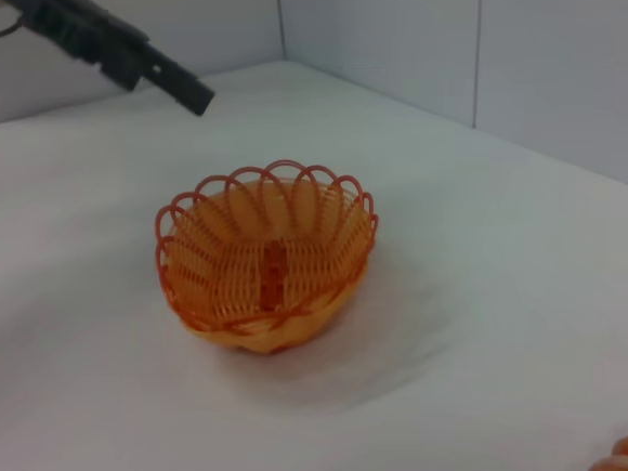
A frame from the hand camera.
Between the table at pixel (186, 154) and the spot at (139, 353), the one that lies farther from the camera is the table at pixel (186, 154).
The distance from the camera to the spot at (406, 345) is 37.9 cm.
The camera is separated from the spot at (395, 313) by 40.7 cm.
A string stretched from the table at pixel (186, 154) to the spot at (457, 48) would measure 29.0 cm.
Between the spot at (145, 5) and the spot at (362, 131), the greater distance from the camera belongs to the spot at (145, 5).
